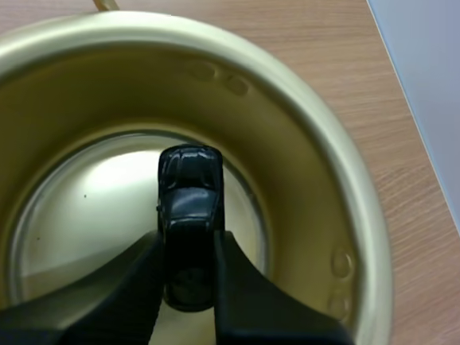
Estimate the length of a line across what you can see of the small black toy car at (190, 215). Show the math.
Actual size ≈ 6.3 cm
Endpoints: (188, 144), (193, 309)
Size in the image = √((193 - 188)² + (309 - 144)²) = 165 px
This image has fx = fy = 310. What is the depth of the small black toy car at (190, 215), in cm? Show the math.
Depth = focal length × actual size / size in the image = 310 × 6.3 / 165 = 11.8 cm
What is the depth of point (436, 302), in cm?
18.8
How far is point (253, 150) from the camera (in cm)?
15.3
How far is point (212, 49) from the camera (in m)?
0.117
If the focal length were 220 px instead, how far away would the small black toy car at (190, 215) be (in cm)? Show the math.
Depth = focal length × actual size / size in the image = 220 × 6.3 / 165 = 8.4 cm
